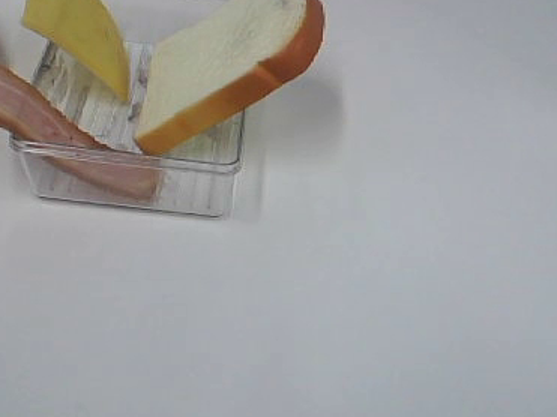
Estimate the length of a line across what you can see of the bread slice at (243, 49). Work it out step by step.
Actual span ≈ 12.9 cm
Edge pixels: (141, 111), (320, 4)
Span in the image = √((320 - 141)² + (111 - 4)²) = 209 px
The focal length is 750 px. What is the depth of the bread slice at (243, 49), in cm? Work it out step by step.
Depth = focal length × actual span / span in the image = 750 × 12.9 / 209 = 46.3 cm
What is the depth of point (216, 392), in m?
0.384
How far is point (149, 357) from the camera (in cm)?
39.3
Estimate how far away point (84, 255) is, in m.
0.432
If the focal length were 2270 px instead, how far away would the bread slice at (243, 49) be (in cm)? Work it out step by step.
Depth = focal length × actual span / span in the image = 2270 × 12.9 / 209 = 140.1 cm
